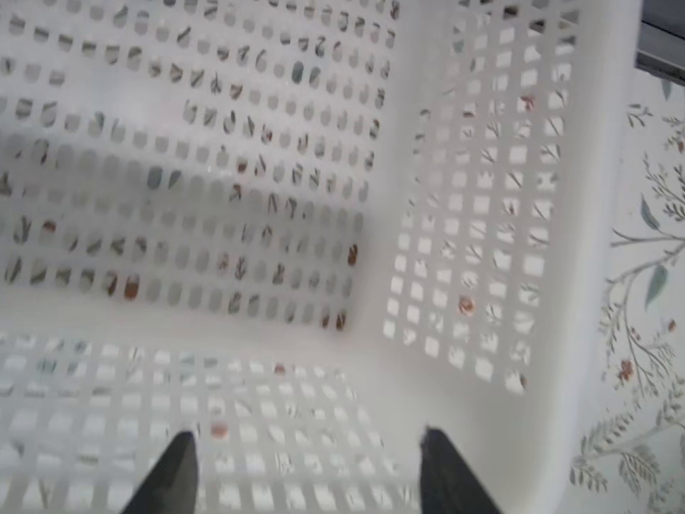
**How far ahead along the tool axis is the white basket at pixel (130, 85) from the TCP? Roughly is fine.**
roughly 15 cm

**The white basket sideways from the fingers: how far? Roughly is fine.**
8 cm to the left

